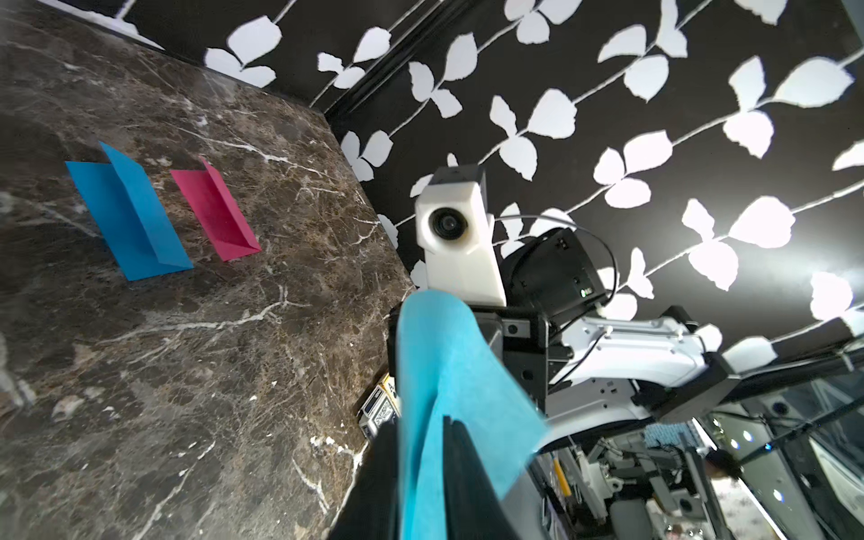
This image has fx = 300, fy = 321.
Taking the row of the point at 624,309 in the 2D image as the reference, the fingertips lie below it.
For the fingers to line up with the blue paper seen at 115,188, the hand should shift 30.8 cm left.
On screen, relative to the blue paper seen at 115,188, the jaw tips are lower.
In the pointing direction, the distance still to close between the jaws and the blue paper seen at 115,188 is 23.8 cm.
